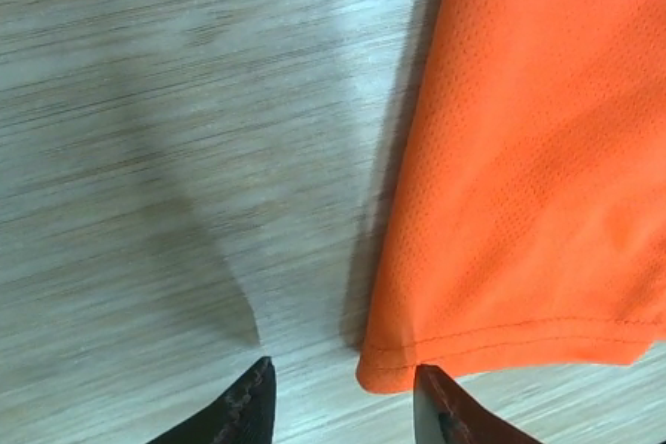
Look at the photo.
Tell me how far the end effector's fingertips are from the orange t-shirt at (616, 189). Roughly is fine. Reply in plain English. The distance from the fingertips to the orange t-shirt at (616, 189) is 9 cm.
